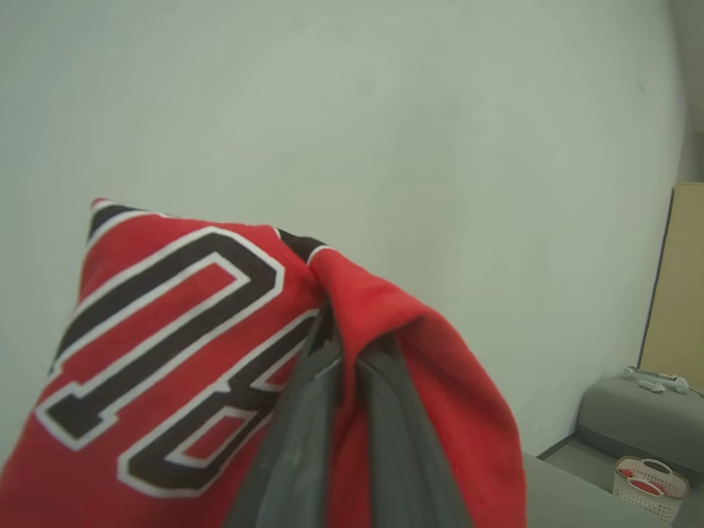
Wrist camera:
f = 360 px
point (x=135, y=72) z-depth: 358 mm.
point (x=380, y=82) camera range: 529 mm.
point (x=573, y=447) depth from viewpoint: 1442 mm.
which nearer point (x=236, y=157) or point (x=131, y=136): Point (x=131, y=136).
point (x=9, y=358) or point (x=444, y=40) in front: Point (x=9, y=358).
Euclidean point (x=9, y=358)–point (x=135, y=72): 297 mm.
